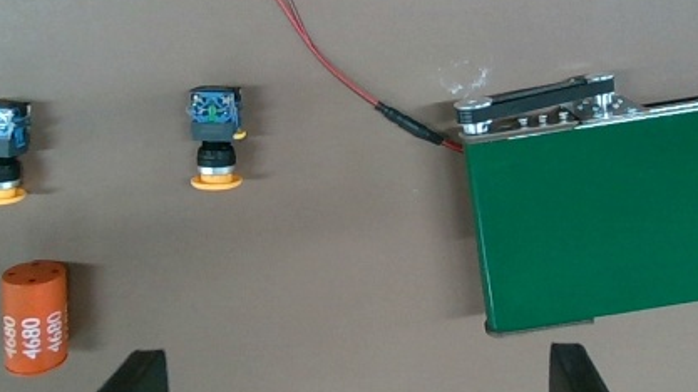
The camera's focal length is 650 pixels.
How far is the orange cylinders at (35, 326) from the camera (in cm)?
51.1
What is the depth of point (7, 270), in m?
0.518
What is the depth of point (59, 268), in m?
0.526
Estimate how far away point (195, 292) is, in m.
0.548
